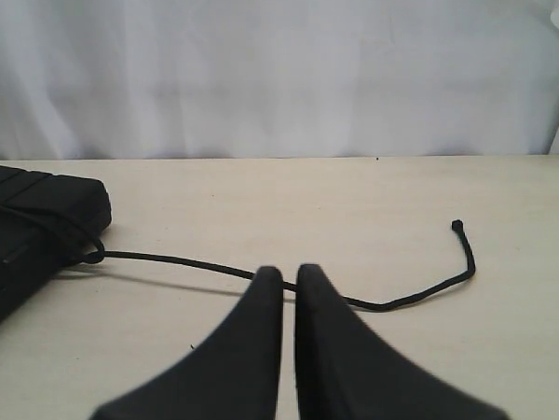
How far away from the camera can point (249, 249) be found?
0.509 meters

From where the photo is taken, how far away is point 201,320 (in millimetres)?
414

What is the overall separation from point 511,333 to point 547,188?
31.6 centimetres

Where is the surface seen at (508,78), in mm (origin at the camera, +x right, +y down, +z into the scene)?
(330, -189, 666)

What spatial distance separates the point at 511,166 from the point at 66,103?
0.678 metres

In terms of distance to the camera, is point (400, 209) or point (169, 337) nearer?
point (169, 337)

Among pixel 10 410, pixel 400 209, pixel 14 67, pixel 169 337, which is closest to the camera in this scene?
pixel 10 410

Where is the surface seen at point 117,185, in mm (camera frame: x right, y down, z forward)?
(-230, -35, 654)

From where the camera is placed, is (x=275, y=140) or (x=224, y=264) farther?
(x=275, y=140)

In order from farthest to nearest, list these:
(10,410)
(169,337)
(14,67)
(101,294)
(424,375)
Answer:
(14,67), (101,294), (169,337), (10,410), (424,375)

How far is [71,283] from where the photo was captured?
1.518 feet

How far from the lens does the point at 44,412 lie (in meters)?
0.335

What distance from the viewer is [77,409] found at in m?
0.337

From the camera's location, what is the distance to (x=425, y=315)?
417mm

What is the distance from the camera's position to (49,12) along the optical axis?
2.062 ft

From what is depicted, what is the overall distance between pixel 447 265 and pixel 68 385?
0.364m

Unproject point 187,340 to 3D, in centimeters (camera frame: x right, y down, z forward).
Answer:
(-7.8, 11.0, 39.4)

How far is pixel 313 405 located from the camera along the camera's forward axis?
0.261 feet

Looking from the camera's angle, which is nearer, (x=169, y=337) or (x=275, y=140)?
(x=169, y=337)

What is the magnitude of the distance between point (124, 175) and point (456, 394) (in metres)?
0.670

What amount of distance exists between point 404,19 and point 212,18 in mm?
263

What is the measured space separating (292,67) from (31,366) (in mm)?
487

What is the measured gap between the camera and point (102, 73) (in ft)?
2.205
